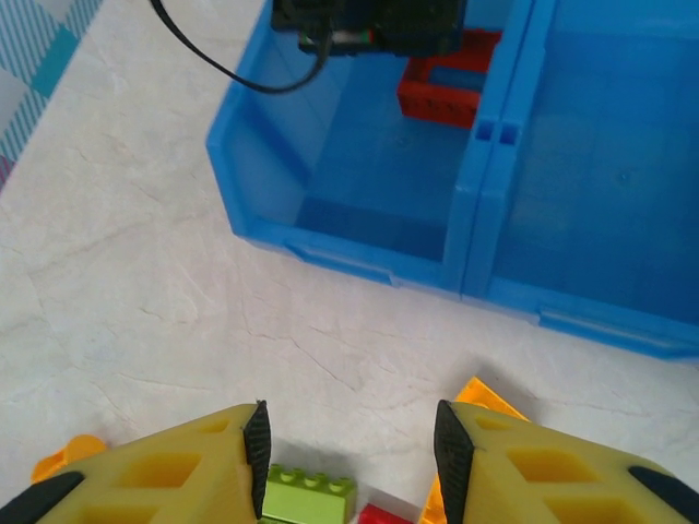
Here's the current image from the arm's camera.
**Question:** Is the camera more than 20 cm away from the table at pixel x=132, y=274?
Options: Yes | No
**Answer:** Yes

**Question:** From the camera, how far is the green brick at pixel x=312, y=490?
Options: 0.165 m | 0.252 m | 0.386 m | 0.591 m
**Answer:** 0.252 m

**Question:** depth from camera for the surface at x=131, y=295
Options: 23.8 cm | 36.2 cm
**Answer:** 36.2 cm

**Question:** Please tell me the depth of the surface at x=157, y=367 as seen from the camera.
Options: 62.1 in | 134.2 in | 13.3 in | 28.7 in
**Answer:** 13.3 in

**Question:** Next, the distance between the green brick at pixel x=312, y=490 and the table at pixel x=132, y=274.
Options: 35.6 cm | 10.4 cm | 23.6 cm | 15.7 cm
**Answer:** 23.6 cm

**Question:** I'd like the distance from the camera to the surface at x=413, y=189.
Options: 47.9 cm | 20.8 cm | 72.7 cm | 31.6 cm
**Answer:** 31.6 cm

